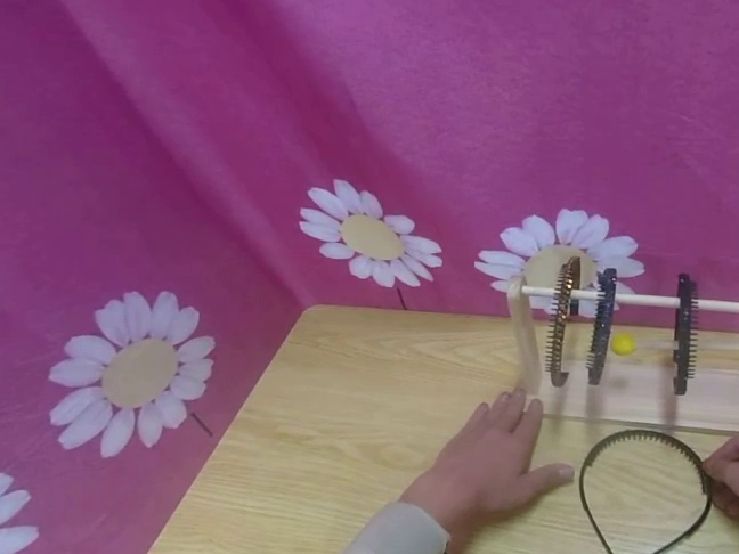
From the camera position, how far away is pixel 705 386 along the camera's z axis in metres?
0.542

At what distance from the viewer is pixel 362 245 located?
0.716 meters

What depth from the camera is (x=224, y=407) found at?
0.738 meters

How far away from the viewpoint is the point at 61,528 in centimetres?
55.8

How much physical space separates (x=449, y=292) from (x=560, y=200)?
222 millimetres

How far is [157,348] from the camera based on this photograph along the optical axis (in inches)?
24.56

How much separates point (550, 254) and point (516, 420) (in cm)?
20.0

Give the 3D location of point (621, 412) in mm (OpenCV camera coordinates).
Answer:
(264, 158, 560)

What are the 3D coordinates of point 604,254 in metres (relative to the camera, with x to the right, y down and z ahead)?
(0.249, -0.028, 0.575)

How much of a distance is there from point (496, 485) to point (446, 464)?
0.049 meters

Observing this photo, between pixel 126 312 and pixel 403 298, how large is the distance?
336mm

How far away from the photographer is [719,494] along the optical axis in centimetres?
46.2

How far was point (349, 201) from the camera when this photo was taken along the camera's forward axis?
66.1 cm

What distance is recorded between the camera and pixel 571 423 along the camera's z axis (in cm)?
58.5

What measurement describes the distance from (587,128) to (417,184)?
0.173 m

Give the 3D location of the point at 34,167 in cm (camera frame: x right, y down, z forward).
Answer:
(-25.3, -9.3, 50.1)

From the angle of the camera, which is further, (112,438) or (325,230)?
(325,230)

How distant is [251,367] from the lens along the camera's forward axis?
78.0 cm

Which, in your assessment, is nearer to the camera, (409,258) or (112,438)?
(112,438)

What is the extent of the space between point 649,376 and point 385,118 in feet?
1.319
